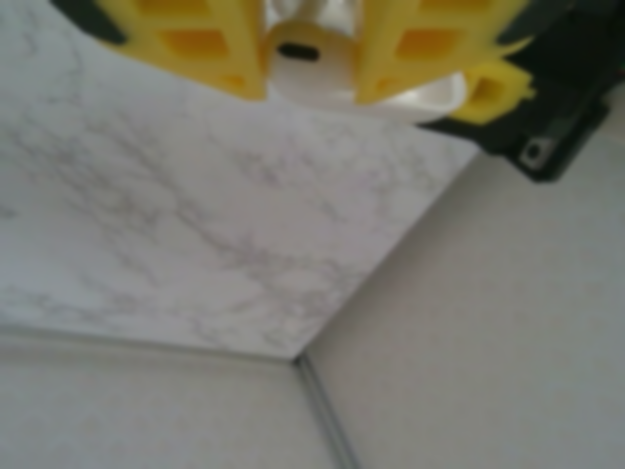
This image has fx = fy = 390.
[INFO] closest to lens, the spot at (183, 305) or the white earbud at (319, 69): the white earbud at (319, 69)
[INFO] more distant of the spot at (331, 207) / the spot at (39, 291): the spot at (331, 207)
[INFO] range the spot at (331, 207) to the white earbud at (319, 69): 526mm
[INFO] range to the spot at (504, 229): 649mm
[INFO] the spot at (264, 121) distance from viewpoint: 471mm
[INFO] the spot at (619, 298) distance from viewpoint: 504mm
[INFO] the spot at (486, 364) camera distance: 601mm
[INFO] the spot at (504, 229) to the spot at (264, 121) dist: 443mm
